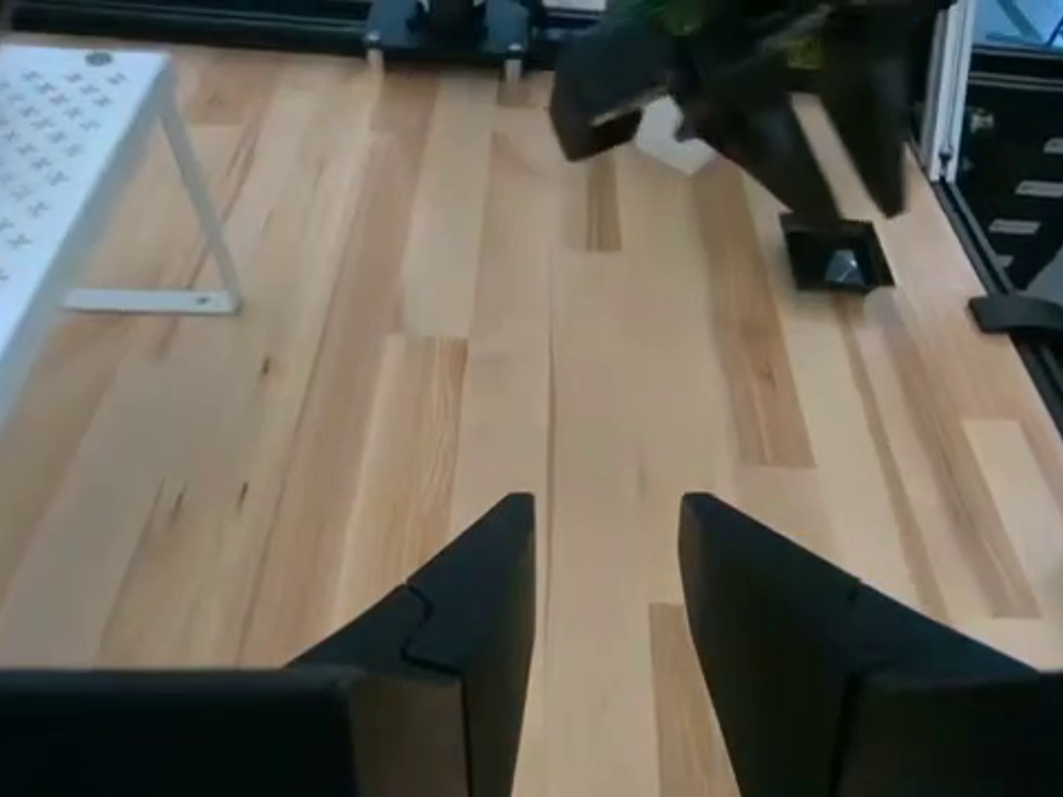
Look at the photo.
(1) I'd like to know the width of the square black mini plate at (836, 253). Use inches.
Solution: That'd be about 2.2 in.
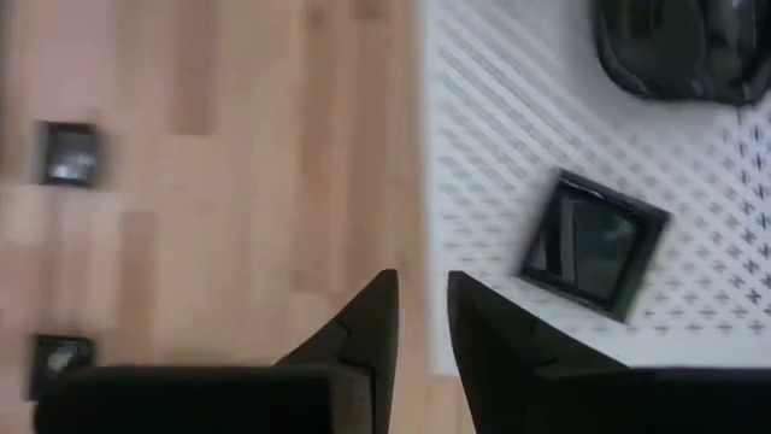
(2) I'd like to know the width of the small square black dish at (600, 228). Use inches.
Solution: That'd be about 2.4 in.
